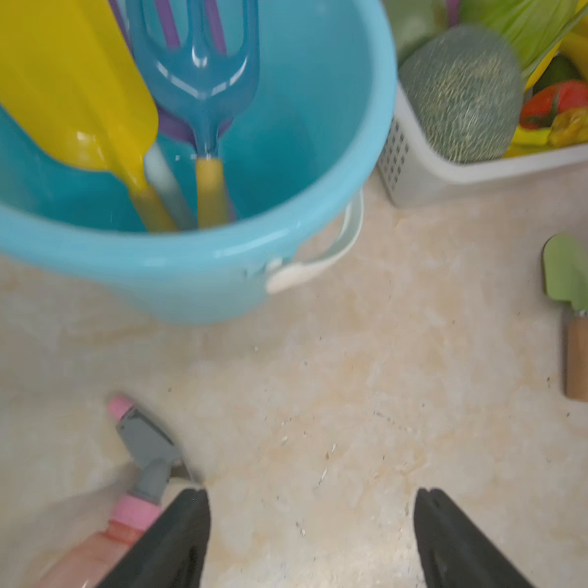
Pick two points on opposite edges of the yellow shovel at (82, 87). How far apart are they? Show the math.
Real size ~ 6.5 cm
Endpoints: (29, 135), (127, 47)
Size in pixels = sqrt((127 - 29)**2 + (135 - 47)**2) = 132 px
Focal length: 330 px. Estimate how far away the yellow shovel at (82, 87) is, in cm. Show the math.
Depth = focal length * real size / size in pixels = 330 * 6.5 / 132 = 16.2 cm
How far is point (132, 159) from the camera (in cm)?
18.9
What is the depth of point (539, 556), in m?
0.288
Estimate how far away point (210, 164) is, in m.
0.201
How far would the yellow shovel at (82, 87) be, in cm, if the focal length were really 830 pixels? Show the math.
Depth = focal length * real size / size in pixels = 830 * 6.5 / 132 = 40.9 cm
